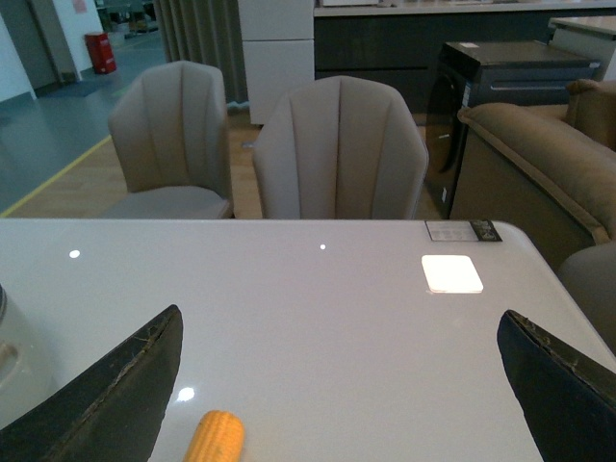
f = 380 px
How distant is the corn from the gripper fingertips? 33cm
